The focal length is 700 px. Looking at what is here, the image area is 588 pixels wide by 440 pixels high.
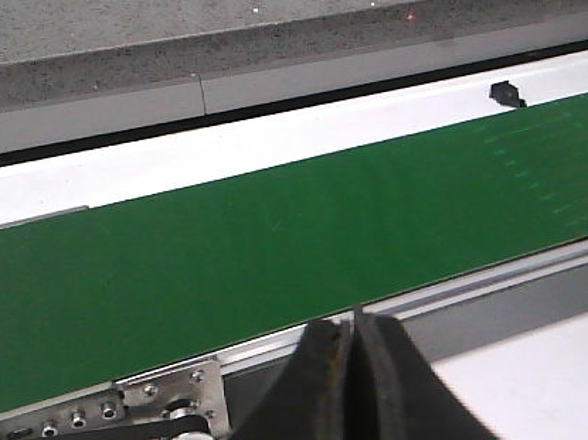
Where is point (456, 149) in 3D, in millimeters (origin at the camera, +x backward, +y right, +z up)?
(-502, 119, 52)

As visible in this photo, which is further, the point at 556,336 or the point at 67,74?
the point at 67,74

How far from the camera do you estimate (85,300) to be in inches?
16.27

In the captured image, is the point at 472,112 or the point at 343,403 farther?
the point at 472,112

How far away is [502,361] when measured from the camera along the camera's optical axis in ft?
1.448

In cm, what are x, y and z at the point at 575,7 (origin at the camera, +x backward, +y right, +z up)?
(-70.9, 29.4, 22.2)

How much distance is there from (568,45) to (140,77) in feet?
1.508

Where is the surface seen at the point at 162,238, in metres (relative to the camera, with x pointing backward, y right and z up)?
(-0.451, -0.083, -0.012)

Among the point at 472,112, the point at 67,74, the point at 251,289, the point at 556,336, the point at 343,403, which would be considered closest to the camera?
the point at 343,403

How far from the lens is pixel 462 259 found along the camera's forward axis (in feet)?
1.358

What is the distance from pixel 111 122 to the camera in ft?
2.170

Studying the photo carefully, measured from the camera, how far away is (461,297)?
41.2 centimetres

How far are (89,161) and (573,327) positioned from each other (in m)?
0.434

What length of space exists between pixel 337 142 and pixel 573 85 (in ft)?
0.845

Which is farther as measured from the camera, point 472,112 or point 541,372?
point 472,112

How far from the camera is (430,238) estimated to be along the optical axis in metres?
0.430

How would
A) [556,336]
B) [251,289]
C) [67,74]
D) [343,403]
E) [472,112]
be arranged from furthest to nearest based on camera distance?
[472,112] > [67,74] > [556,336] > [251,289] > [343,403]

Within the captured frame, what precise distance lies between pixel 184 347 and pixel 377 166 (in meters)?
0.195

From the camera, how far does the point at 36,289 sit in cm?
42.3

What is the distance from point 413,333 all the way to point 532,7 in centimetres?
43.1

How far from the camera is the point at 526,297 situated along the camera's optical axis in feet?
1.424

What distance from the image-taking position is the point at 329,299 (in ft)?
1.308

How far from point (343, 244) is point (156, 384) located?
0.138 meters
